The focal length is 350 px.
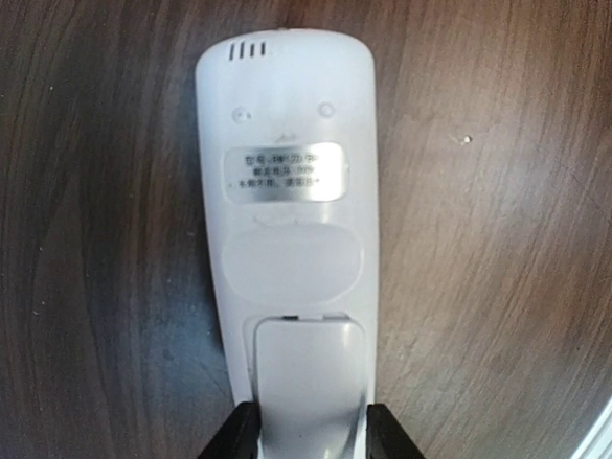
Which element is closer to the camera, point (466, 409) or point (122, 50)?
point (122, 50)

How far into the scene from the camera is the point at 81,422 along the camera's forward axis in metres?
0.12

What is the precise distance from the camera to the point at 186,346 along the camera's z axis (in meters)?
0.11

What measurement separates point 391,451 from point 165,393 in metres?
0.09

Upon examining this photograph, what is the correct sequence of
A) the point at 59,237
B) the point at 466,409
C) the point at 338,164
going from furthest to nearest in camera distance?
the point at 466,409 > the point at 59,237 > the point at 338,164

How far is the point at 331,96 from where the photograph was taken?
0.239ft

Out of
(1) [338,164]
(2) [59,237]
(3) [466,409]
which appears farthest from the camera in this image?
(3) [466,409]

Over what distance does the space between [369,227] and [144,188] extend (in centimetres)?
6.5

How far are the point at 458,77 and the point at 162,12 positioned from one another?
0.09m

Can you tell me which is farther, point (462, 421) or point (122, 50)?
point (462, 421)

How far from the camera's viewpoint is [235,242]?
0.08 m

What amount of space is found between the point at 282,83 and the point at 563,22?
0.356 feet

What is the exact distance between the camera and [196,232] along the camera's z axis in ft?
0.33

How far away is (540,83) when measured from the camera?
94mm

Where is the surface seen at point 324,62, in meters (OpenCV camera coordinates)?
(0.004, -0.037, 0.072)

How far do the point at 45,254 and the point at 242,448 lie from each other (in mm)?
90

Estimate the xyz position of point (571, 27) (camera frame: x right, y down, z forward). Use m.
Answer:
(0.097, -0.075, 0.089)

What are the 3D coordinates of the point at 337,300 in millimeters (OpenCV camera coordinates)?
(8, 17, 83)

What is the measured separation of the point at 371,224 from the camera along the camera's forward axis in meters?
0.08

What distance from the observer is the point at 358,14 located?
0.09 meters

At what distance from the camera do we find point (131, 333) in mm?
106

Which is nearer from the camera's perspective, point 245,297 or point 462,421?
point 245,297

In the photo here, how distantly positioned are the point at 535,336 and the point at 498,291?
32mm
